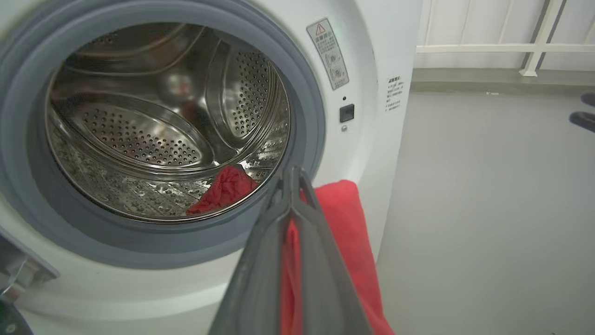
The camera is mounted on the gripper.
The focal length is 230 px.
Give the depth of point (455,115) relative to the camera. In mm, please.
=> 1126
Has point (215,237) got more than 200 mm of space between it and the camera?
=> Yes
Estimate the camera's range to point (359,106). In mm, please.
=> 316
What's the camera depth reading for point (453,297) (mm)?
=> 526
Find the distance between point (457,211) and the camera. In mm, please.
=> 703
Where along the depth axis is point (84,251), counting from the camera (mm)?
=> 261
